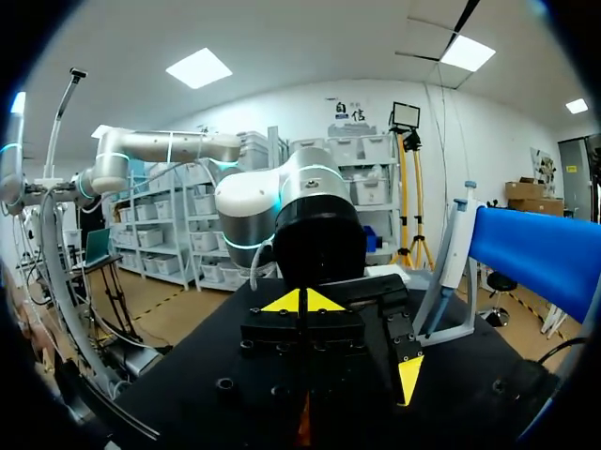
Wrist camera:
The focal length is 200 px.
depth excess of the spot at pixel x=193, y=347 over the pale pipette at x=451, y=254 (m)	0.11
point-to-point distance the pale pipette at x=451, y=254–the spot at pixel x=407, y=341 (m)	0.16
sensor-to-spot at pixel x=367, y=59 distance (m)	1.63
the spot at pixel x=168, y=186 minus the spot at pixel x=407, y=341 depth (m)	2.07
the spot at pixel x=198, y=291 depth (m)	2.17
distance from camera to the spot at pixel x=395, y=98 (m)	2.03
